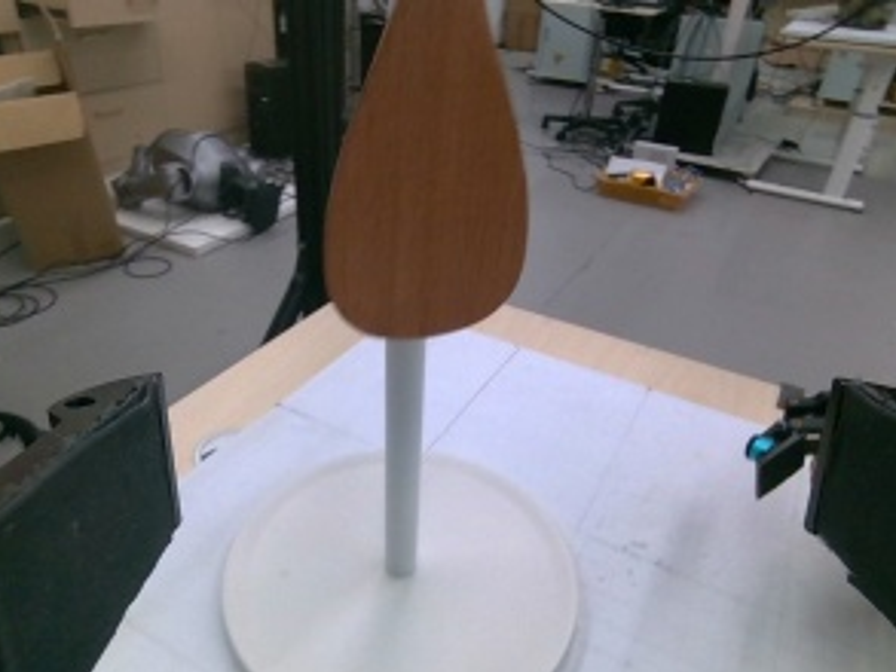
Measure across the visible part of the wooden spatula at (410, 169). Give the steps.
Physical size ≈ 6.3 cm
Edges: (337, 169), (521, 169)
Size in pixels = 521 - 337 = 184 px
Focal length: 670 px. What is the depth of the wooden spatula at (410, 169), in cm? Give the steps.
Distance from the camera = focal length * physical size / size in pixels = 670 * 6.3 / 184 = 22.9 cm
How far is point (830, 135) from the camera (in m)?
3.778
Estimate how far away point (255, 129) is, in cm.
309.9
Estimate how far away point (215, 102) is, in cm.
304.2
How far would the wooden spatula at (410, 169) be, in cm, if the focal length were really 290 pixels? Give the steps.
Distance from the camera = focal length * physical size / size in pixels = 290 * 6.3 / 184 = 9.9 cm
